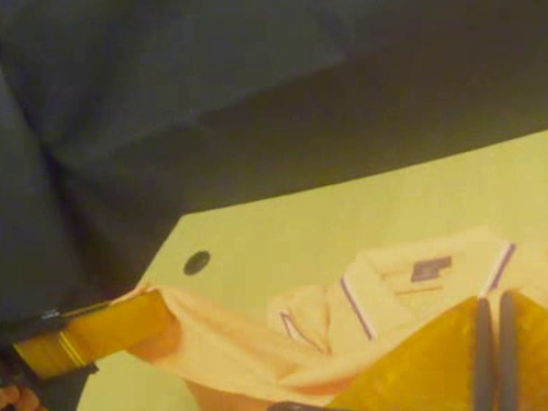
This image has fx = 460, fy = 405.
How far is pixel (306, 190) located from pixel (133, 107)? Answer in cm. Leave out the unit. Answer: 32.8
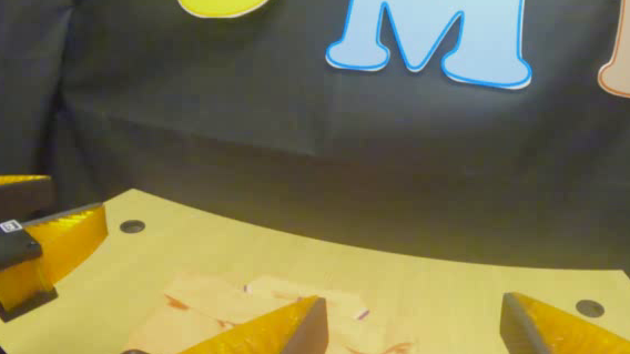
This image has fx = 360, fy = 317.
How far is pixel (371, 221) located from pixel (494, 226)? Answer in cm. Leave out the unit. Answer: 22.5
